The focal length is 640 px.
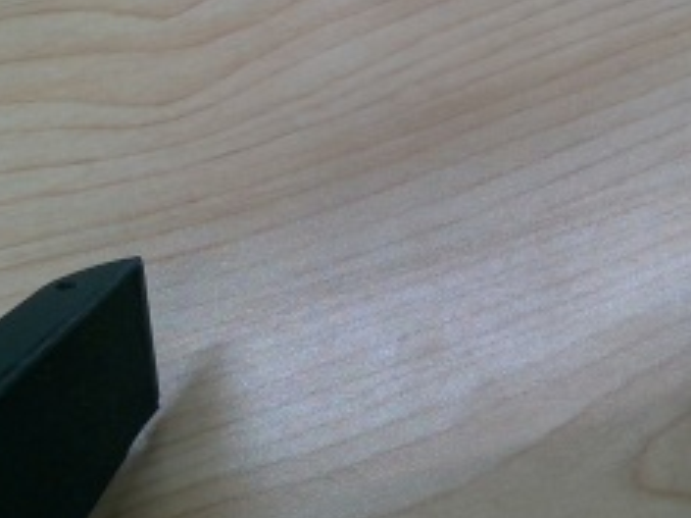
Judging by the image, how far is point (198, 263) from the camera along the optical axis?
0.376 ft

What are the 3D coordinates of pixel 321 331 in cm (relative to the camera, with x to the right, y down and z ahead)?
(-0.4, 1.2, 10.6)

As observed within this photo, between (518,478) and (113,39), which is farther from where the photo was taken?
(113,39)

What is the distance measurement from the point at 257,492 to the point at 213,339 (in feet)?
0.084

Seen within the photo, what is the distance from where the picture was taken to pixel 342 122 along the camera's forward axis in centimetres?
12.5

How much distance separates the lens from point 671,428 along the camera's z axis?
3.61 inches

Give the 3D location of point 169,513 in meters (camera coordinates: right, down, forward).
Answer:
(-0.025, 0.037, 0.097)

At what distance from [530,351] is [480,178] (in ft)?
0.110

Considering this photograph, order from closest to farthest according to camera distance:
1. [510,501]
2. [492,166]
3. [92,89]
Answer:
1. [510,501]
2. [492,166]
3. [92,89]

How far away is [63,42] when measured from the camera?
14.3 cm

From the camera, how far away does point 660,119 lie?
0.116m

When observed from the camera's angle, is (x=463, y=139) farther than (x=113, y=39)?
No

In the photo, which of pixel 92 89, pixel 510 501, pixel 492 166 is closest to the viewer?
pixel 510 501

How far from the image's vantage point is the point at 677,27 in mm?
125

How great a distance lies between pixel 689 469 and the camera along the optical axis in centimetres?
8.9

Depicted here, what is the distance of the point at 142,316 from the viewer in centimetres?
8.7

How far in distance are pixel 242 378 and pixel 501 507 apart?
44 mm

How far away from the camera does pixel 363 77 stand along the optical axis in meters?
0.129

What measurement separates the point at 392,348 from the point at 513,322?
2.0cm

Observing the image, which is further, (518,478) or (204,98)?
(204,98)

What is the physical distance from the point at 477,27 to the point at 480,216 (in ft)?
0.150

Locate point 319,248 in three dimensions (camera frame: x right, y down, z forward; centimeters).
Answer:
(-0.4, -0.2, 11.3)

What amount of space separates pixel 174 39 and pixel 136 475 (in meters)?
0.089
